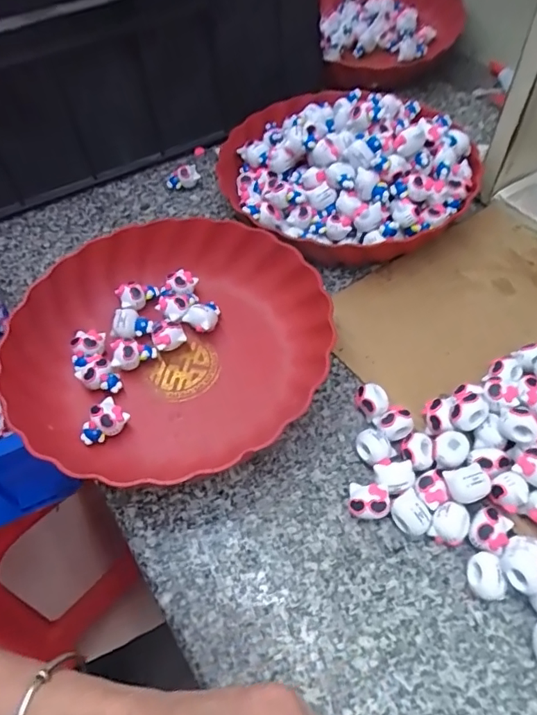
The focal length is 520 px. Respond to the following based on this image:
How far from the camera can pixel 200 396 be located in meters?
0.41

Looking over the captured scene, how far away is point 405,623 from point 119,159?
52.1 centimetres

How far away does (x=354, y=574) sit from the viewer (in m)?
0.33

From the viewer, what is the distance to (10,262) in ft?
1.71

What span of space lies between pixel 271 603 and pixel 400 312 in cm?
25.3

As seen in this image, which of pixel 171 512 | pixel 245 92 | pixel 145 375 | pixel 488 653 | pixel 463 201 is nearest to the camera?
pixel 488 653

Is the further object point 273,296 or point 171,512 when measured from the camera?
point 273,296

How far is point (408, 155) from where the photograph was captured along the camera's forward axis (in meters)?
0.44

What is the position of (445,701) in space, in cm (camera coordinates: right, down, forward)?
(9.7, 18.9, 28.8)

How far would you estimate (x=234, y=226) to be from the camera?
0.46 meters

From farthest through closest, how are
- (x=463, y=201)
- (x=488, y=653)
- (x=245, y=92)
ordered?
(x=245, y=92)
(x=463, y=201)
(x=488, y=653)

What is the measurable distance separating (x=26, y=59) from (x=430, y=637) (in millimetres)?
534

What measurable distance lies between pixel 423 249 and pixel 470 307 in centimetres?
7.4

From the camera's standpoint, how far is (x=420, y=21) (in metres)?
0.70

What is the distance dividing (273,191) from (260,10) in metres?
0.20

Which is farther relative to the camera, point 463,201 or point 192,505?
point 463,201

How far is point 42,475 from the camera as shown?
0.57m

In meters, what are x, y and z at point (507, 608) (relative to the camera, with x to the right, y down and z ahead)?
(0.143, 0.150, 0.313)

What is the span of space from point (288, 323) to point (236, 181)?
0.565 ft

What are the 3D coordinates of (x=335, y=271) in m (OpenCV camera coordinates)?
(0.061, -0.079, 0.482)

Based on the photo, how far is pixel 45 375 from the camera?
16.37 inches

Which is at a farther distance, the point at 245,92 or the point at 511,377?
the point at 245,92

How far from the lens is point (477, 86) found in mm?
653
